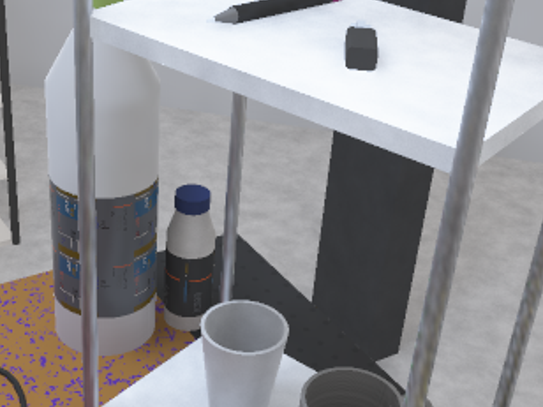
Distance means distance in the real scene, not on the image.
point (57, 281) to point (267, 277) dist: 22.5 cm
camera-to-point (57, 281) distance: 77.4 cm
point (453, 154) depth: 43.4 cm
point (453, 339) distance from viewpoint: 213.8 cm
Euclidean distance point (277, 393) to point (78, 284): 18.4 cm
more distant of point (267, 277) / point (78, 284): Point (267, 277)
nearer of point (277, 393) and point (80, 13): Point (80, 13)
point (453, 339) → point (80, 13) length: 172.8 cm
